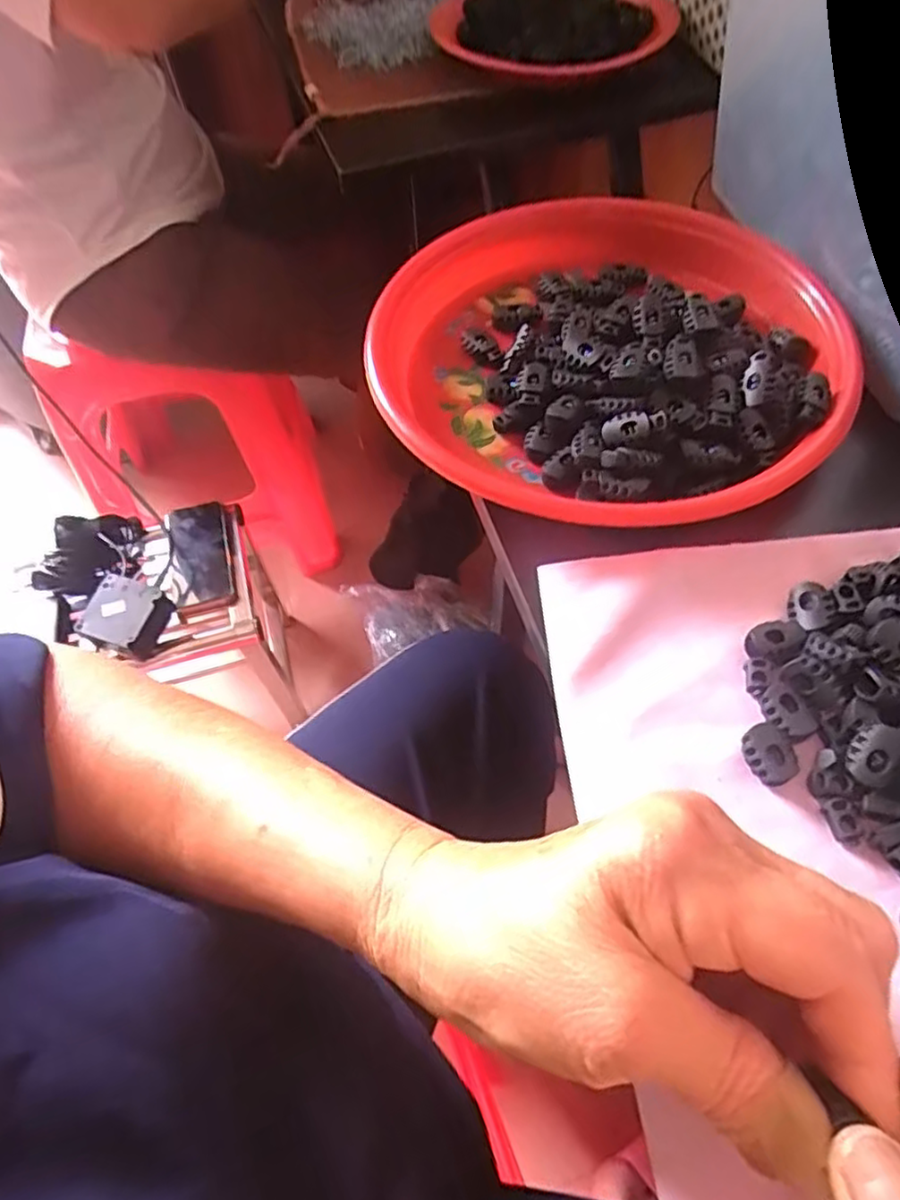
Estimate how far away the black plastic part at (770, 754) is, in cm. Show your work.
Endpoints: (754, 725), (787, 783)
True size ≈ 2.4 cm
Size in pixels = sqrt((787 - 754)^2 + (783 - 725)^2) = 67 px
Focal length ≈ 680 px
Distance from the camera = focal length * true size / size in pixels = 680 * 2.4 / 67 = 24.4 cm
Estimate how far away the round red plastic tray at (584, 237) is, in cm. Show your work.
Endpoints: (364, 361), (863, 361)
True size ≈ 25.7 cm
Size in pixels = 863 - 364 = 499 px
Distance from the camera = focal length * true size / size in pixels = 680 * 25.7 / 499 = 35.0 cm
